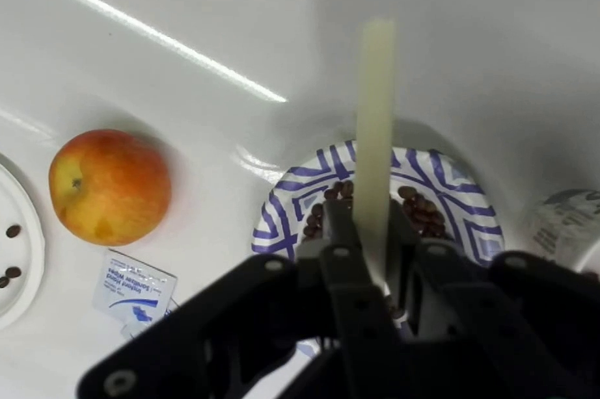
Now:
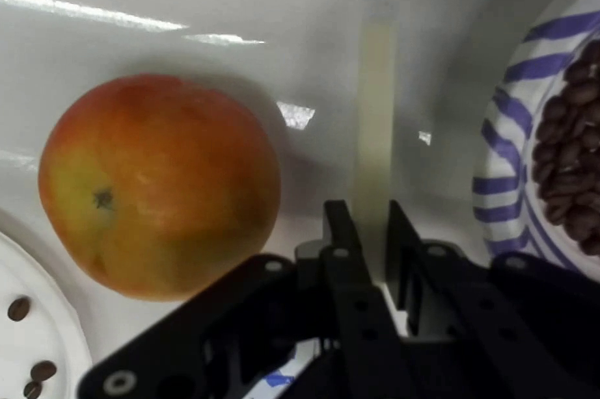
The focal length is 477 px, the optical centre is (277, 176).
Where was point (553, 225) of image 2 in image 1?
hidden
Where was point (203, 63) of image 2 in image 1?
[153, 130]
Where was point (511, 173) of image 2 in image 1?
[263, 228]
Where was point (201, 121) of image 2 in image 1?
[132, 161]
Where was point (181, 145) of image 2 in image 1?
[118, 170]
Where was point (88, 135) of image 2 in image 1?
[79, 153]
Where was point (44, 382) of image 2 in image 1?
[11, 279]
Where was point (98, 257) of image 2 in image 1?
[64, 209]
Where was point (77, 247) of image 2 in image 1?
[57, 201]
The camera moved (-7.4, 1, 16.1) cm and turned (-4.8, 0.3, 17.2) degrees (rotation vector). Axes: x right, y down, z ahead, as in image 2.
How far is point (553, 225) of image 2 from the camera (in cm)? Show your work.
In image 1: hidden, so can't triangulate
Depth by eye ≈ 17.8 cm
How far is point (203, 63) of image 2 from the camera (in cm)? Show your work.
In image 1: (153, 130)
Lens distortion: small
Without the rotation = (153, 130) rotated by (4.8, -0.3, -17.2) degrees = (135, 129)
Parallax in x = 135 - 203 = -68 px
Pixels from centre = 135 - 277 = -142 px
Depth = (focal length × move right - pixels from centre × move ahead) / parallax = (477 × (-7.4) - (-142) × 16.1) / (-68) = (-3529.8 - (-2286.2)) / (-68) = -1243.6 / (-68) = 18.3 cm
